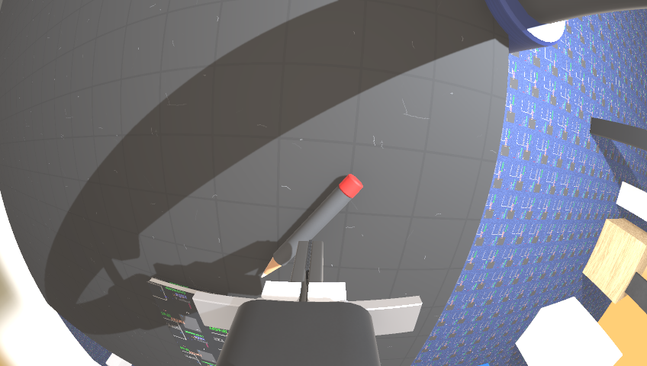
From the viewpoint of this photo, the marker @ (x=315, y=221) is 167mm away.
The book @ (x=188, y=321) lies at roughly 221mm from the camera.
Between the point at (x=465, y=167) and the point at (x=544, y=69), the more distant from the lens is the point at (x=544, y=69).
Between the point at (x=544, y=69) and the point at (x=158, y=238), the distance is 1454mm.
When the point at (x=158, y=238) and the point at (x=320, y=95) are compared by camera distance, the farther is the point at (x=158, y=238).
